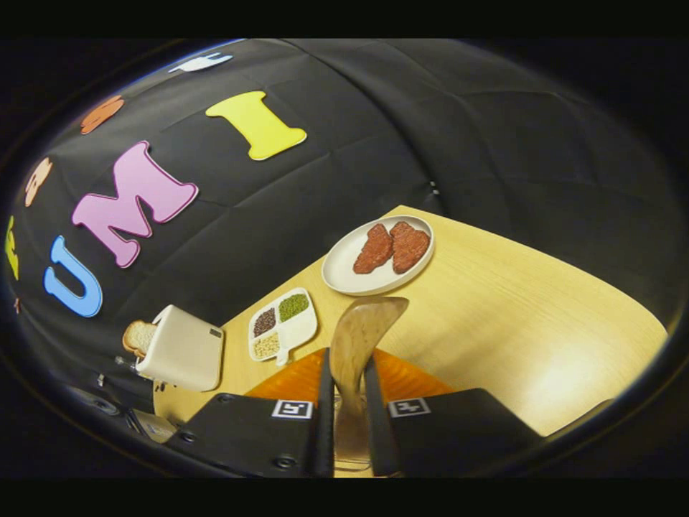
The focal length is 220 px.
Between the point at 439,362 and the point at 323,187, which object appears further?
the point at 323,187

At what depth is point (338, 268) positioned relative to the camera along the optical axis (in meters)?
0.399

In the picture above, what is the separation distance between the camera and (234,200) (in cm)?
43.8

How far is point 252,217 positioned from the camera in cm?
47.2

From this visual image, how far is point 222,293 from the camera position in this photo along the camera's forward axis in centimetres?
51.6

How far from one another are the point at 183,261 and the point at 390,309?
54.4 centimetres

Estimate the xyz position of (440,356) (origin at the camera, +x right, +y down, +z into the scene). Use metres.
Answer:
(0.098, 0.110, 0.182)

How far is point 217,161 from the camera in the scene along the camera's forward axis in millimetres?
385

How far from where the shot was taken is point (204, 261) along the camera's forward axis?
18.14 inches

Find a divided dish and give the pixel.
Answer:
(283,324)

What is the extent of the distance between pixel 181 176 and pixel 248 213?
22.2 centimetres

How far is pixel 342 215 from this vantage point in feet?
1.862

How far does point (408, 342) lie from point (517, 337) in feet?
0.412

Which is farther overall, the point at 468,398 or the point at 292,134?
the point at 292,134

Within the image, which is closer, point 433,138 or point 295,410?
point 295,410

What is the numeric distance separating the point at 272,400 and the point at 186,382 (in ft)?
1.107

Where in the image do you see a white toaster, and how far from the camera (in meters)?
[184,350], 0.272 meters

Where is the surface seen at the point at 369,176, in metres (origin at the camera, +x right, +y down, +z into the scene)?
(0.067, -0.255, 0.549)

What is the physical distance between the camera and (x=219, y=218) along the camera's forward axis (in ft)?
1.435
